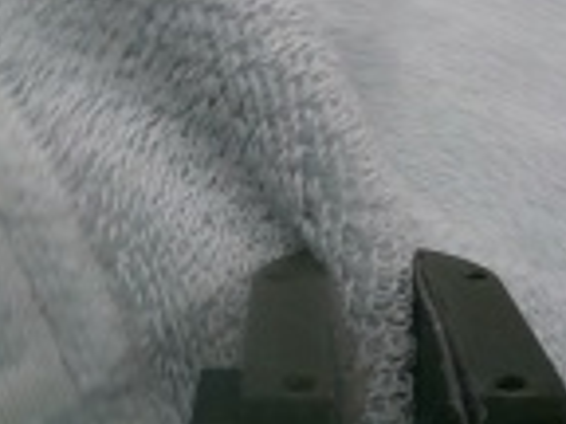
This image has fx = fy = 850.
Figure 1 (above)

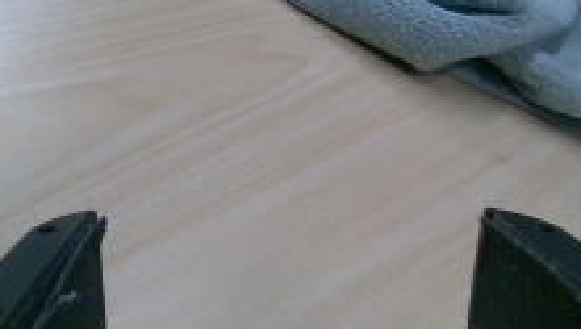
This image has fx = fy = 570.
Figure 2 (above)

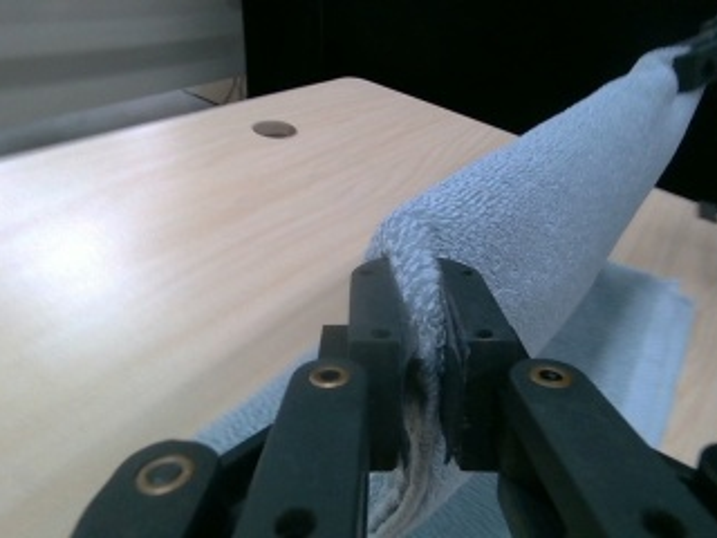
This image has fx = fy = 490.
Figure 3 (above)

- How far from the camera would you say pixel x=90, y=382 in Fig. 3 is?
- ~25.3 cm
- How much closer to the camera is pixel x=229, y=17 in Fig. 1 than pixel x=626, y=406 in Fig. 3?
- 17.0 cm
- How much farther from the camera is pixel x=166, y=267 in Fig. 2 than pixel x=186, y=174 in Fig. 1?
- 4.1 cm
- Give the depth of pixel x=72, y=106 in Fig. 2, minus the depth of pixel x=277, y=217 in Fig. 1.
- 7.3 cm
